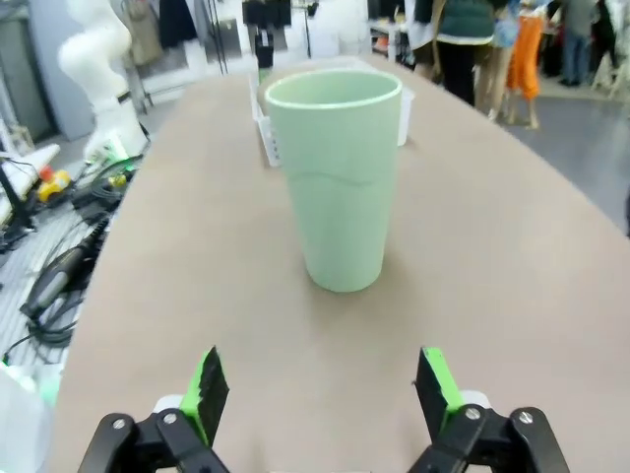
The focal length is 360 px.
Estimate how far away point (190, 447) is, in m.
0.078
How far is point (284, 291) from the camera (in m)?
0.296
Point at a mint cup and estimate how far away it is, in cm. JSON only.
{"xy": [337, 177], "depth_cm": 21.1}
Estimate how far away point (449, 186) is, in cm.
39.4
